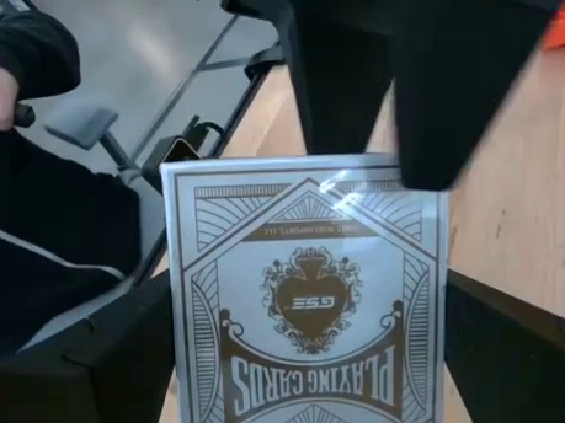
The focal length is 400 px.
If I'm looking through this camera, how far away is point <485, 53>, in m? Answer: About 0.07 m
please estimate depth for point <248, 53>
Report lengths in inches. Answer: About 90 in
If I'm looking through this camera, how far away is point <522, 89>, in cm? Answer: About 29 cm
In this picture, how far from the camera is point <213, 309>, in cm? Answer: About 9 cm
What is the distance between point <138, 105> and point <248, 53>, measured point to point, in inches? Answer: About 31 in
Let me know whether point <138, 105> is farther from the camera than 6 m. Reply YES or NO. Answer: NO
